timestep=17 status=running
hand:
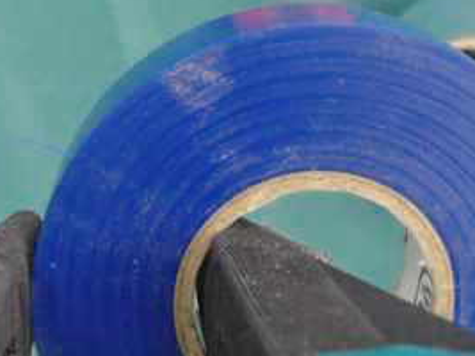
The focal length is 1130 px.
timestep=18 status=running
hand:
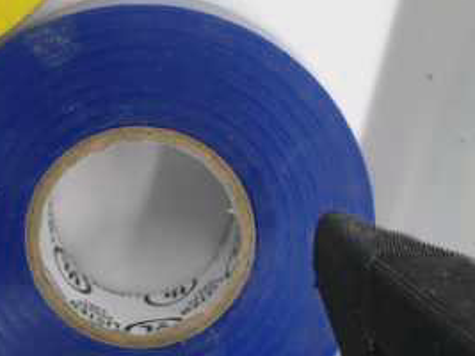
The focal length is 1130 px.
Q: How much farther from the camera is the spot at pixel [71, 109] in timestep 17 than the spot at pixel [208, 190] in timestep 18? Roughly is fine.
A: 8 in
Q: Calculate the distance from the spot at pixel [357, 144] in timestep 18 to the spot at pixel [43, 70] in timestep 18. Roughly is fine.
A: About 2 in
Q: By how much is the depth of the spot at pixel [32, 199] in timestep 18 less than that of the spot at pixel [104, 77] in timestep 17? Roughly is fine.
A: 9 in
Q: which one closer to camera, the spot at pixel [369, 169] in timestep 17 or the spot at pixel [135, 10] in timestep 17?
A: The spot at pixel [369, 169] in timestep 17
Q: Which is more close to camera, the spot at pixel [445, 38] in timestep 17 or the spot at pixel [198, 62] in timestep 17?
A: The spot at pixel [198, 62] in timestep 17
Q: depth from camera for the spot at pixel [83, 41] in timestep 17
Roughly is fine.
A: About 15 in
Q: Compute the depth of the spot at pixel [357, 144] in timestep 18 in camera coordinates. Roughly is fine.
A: About 7 in
